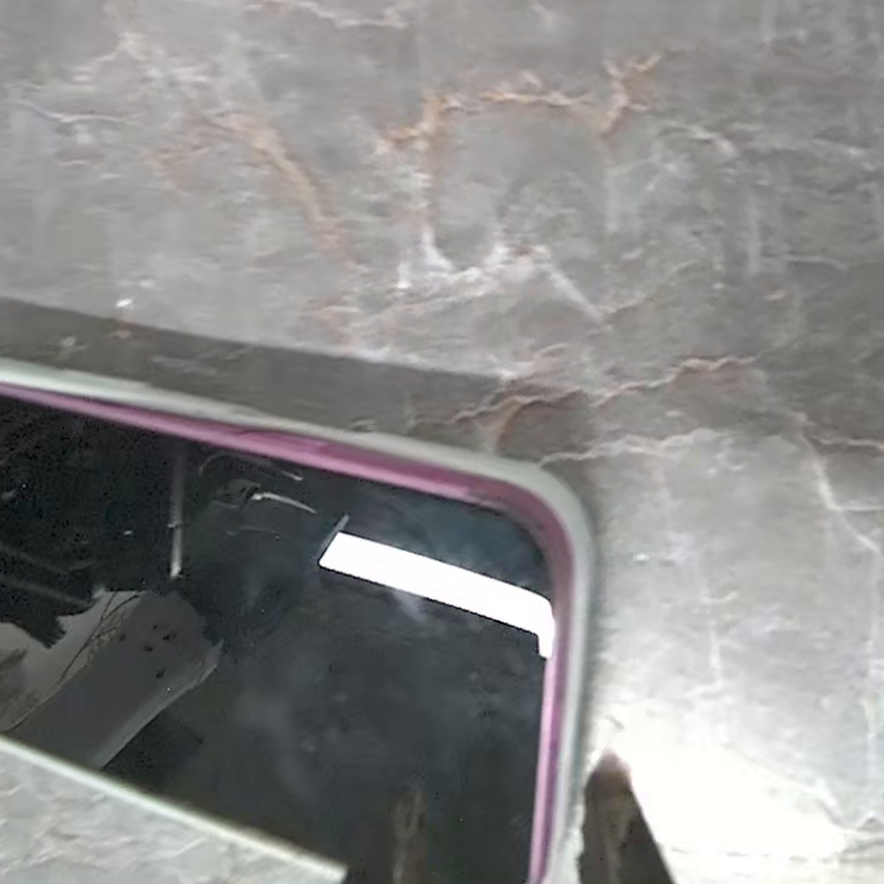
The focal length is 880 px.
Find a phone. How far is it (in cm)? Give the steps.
Position in the image: (264, 616)
Opposite edges: (170, 810), (252, 411)
Apparent span = sqrt((252 - 170)^2 + (810 - 411)^2) = 407 px
Actual span: about 7.6 cm
Depth = focal length * actual span / apparent span = 880 * 7.6 / 407 = 16.4 cm
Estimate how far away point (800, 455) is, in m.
0.135
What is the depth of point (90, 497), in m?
0.167
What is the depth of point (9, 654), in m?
0.179
